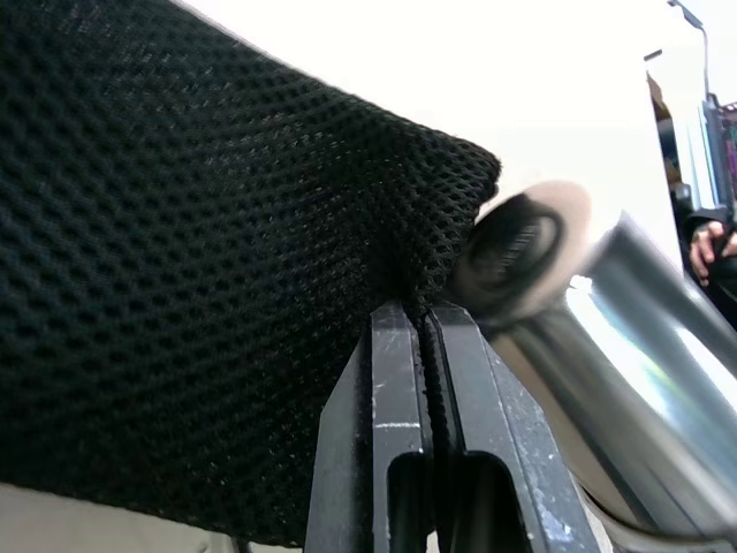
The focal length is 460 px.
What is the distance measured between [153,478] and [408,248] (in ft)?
0.216

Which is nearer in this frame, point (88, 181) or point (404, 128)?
point (88, 181)

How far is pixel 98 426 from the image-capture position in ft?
0.234

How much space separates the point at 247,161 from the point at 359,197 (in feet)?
0.093

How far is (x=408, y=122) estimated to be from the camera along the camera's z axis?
12.0 cm

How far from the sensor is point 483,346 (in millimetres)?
72

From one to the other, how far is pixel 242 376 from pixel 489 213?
66 millimetres

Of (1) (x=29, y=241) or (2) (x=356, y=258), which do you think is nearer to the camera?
(1) (x=29, y=241)

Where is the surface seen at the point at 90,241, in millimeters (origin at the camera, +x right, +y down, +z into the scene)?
(-47, -7, 76)

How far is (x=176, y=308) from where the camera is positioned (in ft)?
0.270

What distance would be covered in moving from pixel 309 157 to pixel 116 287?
5.2 centimetres

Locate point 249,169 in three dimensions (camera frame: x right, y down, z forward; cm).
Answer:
(-2.6, -2.4, 9.8)

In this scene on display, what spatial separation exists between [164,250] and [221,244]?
0.012m

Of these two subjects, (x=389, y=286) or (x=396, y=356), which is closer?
(x=396, y=356)

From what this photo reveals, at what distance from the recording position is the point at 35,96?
7.2cm

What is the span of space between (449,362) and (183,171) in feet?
0.206

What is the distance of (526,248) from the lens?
0.340 ft

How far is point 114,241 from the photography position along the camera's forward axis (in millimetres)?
78

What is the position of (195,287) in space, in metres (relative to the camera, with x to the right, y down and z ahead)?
(-0.033, 0.001, 0.085)

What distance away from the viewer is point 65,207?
7.4cm

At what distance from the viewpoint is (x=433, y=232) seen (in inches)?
3.92
